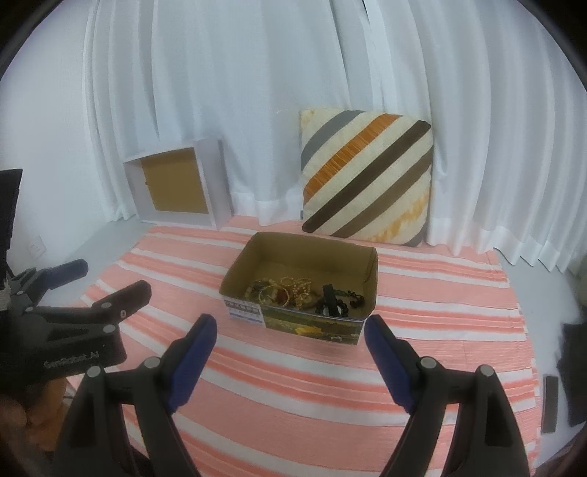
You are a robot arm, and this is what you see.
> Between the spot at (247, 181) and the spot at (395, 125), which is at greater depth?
The spot at (247, 181)
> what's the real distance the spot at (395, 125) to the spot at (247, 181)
51.0 cm
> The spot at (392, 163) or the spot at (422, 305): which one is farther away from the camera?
The spot at (392, 163)
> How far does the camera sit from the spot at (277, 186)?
68.0 cm
